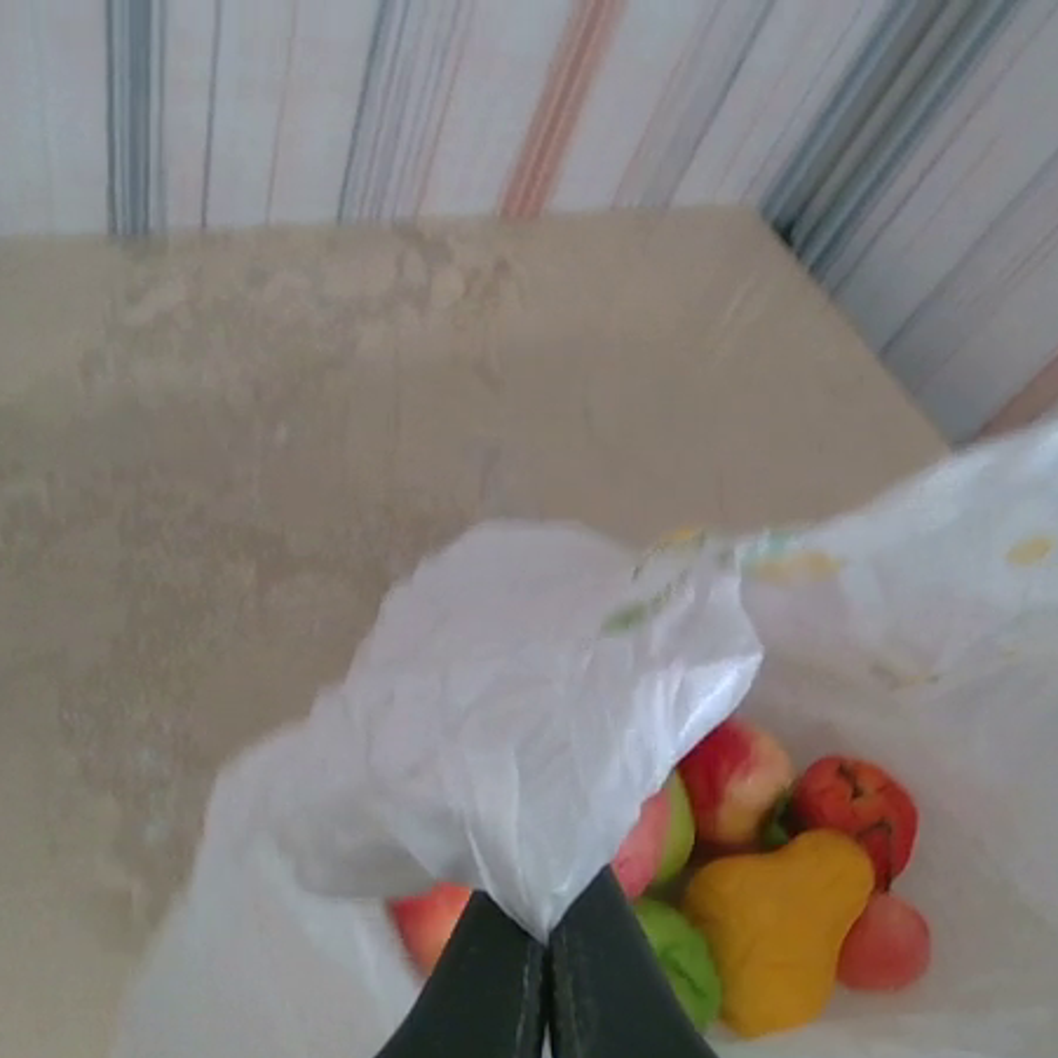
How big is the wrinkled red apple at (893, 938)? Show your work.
Actual size ≈ 3.5 cm
Edges: (867, 991), (909, 907)
Size in pixels = sqrt((909 - 867)^2 + (991 - 907)^2) = 94 px
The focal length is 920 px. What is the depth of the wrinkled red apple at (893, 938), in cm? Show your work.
Depth = focal length * actual size / size in pixels = 920 * 3.5 / 94 = 34.3 cm
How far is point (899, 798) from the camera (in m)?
0.354
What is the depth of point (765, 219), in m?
0.804
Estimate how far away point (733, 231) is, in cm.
75.2
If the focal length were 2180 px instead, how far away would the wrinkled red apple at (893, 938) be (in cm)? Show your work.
Depth = focal length * actual size / size in pixels = 2180 * 3.5 / 94 = 81.2 cm
